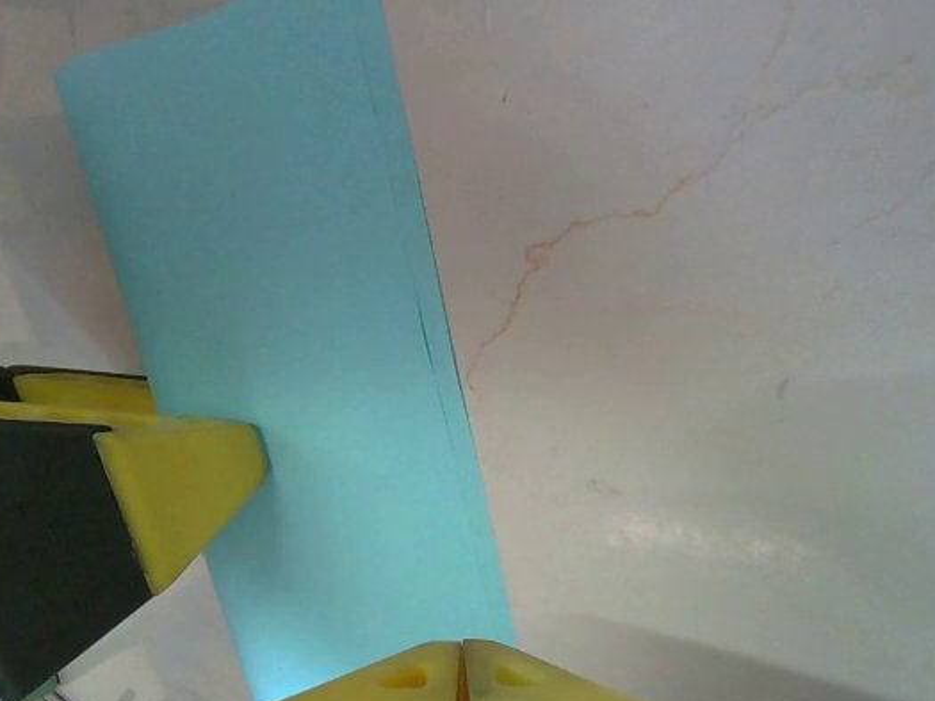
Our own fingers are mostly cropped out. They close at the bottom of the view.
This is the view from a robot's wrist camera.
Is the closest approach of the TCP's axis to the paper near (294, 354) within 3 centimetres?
no
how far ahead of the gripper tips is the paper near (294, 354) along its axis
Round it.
Roughly 0.08 metres ahead of the tips.
